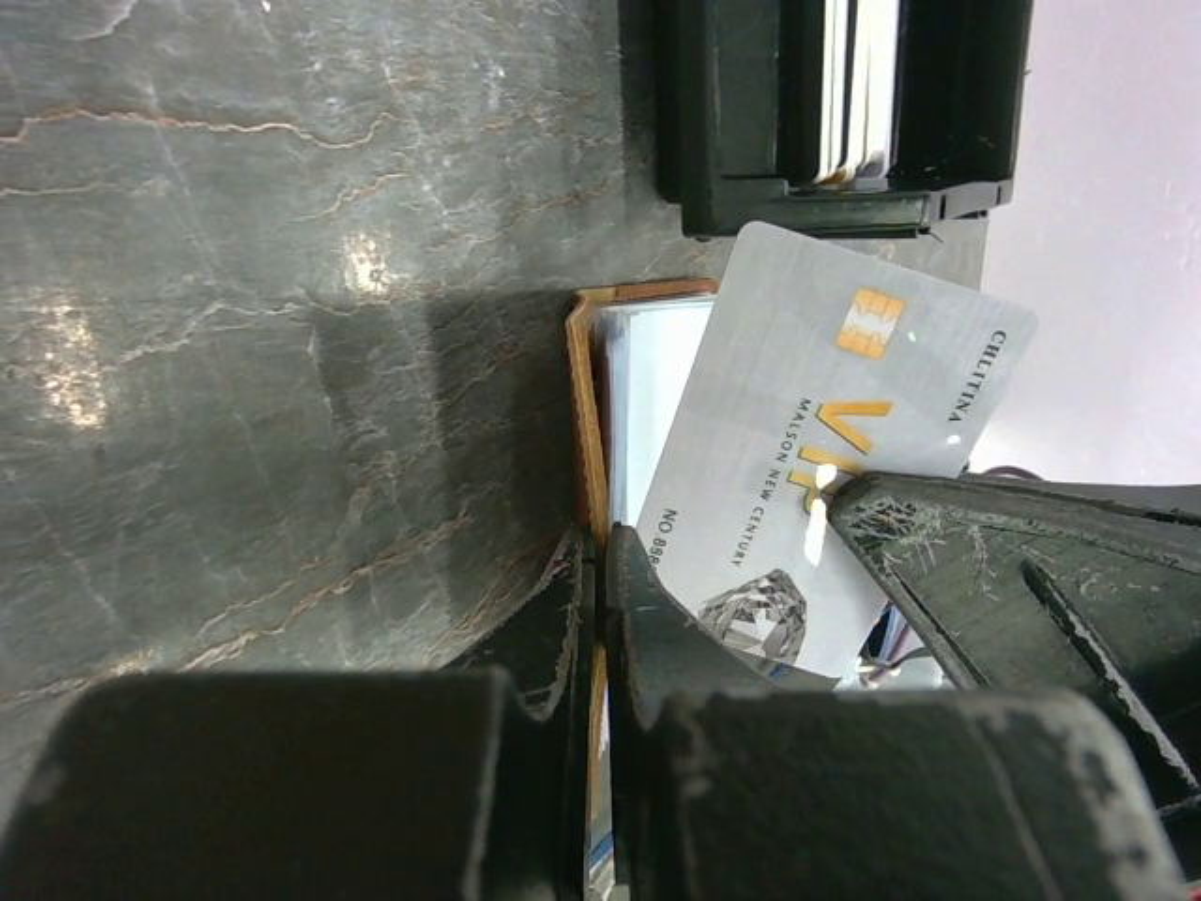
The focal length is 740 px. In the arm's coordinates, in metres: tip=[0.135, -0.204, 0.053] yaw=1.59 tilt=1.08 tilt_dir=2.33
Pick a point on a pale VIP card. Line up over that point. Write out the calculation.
Pale VIP card: at (845, 365)
Where the gripper would land: (436, 507)
Offset right in the image ≈ 0.019 m
Offset up in the image ≈ 0.039 m
Image right, in the arm's axes = (cos(yaw), sin(yaw)) = (cos(1.59), sin(1.59)) = (-0.019, 1.000)
Image up, in the arm's axes = (-sin(yaw), cos(yaw)) = (-1.000, -0.019)
Move = offset right × image right + offset up × image up = 0.019 × (-0.019, 1.000) + 0.039 × (-1.000, -0.019) = (-0.039, 0.018) m
New position = tip + move = (0.135, -0.204) + (-0.039, 0.018) = (0.096, -0.186) m
Distance to move = √((-0.039)² + 0.018²) = 0.043 m
Lined up before moving (within 0.02 m)? 0.043 ≥ 0.02, so no
